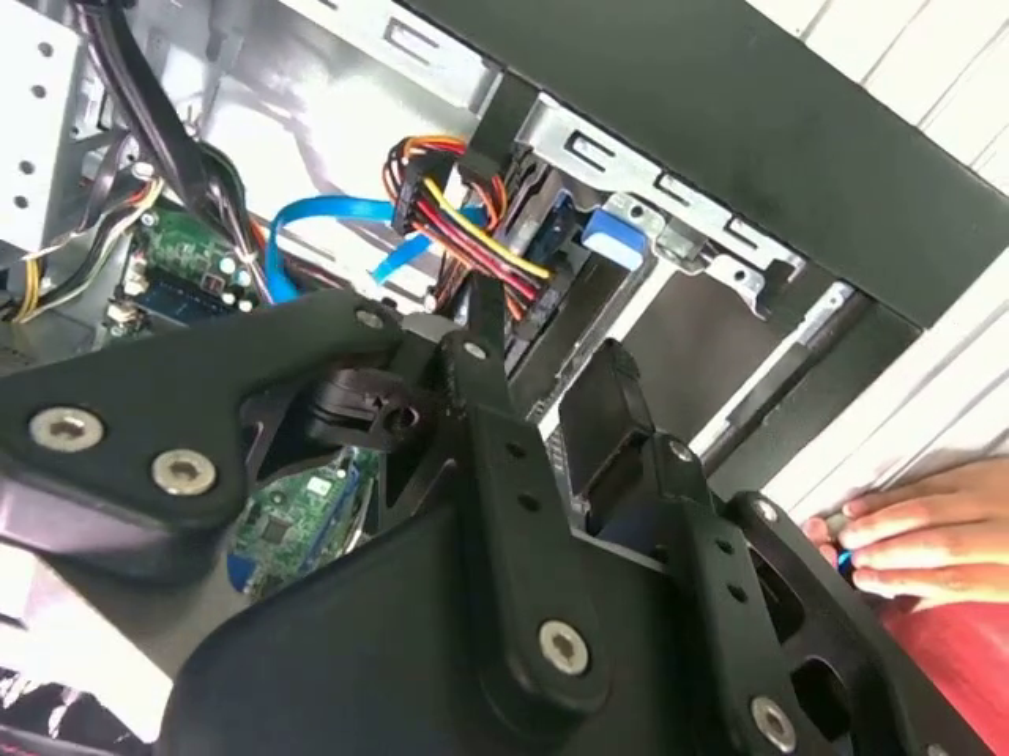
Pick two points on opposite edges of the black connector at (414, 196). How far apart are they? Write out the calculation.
True span ~ 2.5 cm
Edges: (397, 232), (437, 153)
Span in the image = sqrt((437 - 397)**2 + (232 - 153)**2) = 89 px
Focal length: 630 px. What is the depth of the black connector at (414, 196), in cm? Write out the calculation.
Distance = focal length * true span / span in the image = 630 * 2.5 / 89 = 17.7 cm
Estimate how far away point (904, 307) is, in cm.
16.4
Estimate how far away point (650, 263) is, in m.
0.182
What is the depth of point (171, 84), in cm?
24.2
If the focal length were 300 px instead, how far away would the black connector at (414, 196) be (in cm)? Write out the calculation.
Distance = focal length * true span / span in the image = 300 * 2.5 / 89 = 8.4 cm
